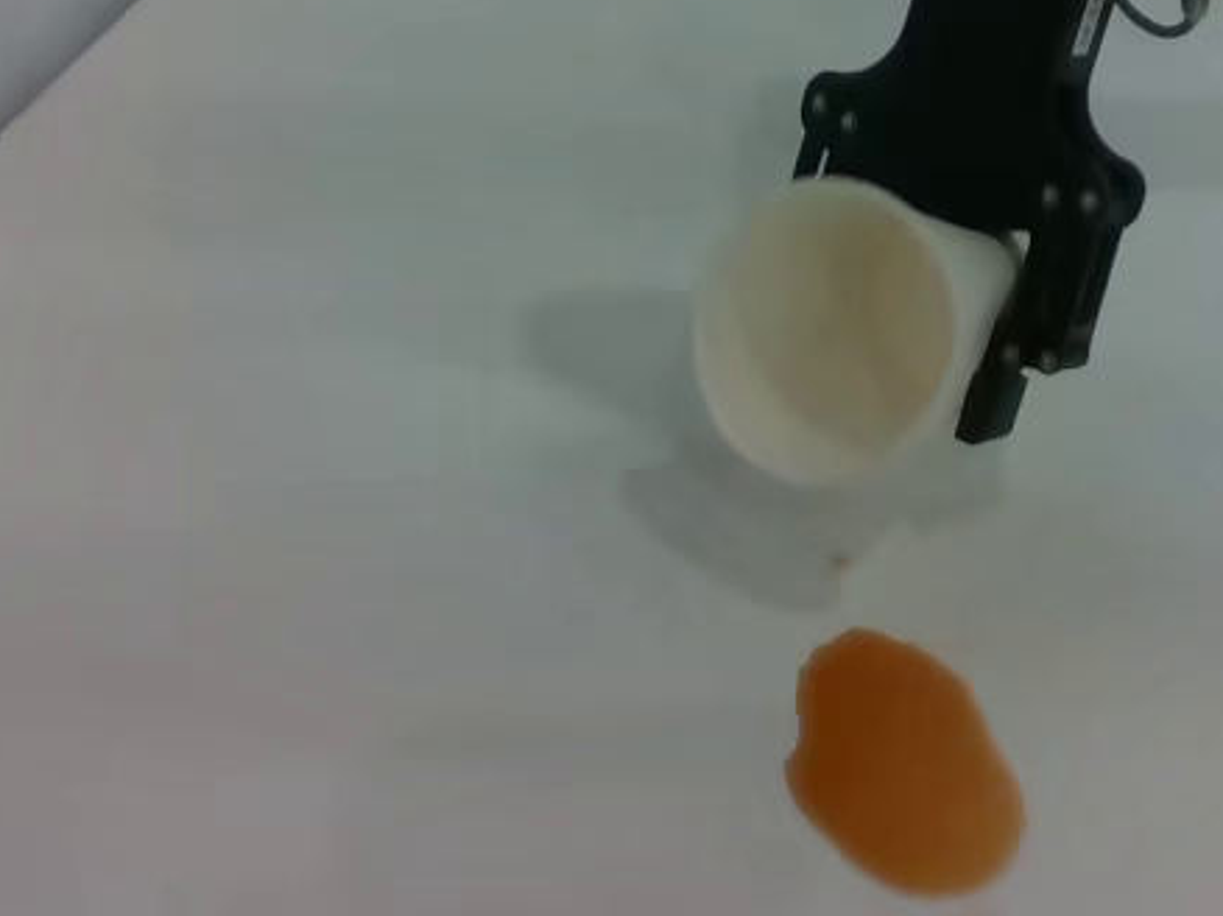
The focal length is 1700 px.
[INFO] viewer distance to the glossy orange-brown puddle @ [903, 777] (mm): 387
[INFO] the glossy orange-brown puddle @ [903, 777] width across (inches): 2.6
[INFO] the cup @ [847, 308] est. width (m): 0.070
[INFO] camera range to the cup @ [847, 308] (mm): 413
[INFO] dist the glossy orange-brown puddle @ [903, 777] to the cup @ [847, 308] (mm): 109
